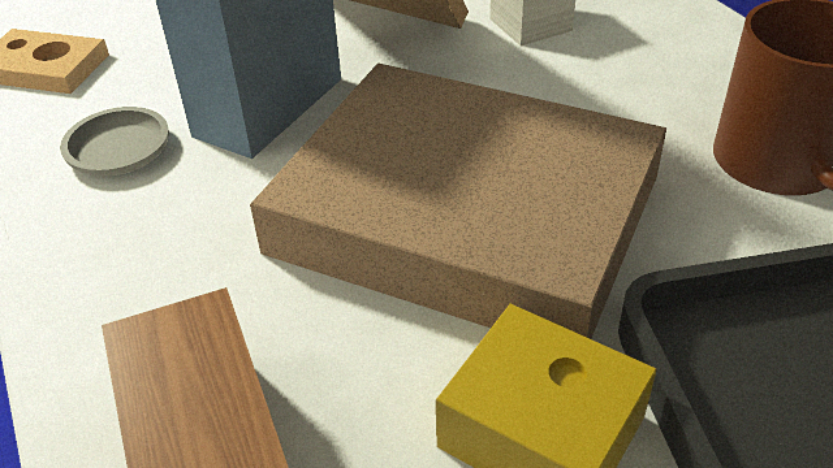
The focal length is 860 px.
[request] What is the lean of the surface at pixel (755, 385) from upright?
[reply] 90 degrees
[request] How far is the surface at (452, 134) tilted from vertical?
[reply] 90 degrees
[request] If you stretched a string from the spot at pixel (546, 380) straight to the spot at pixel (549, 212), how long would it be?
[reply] 10 cm
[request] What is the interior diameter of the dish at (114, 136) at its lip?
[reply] 6 cm
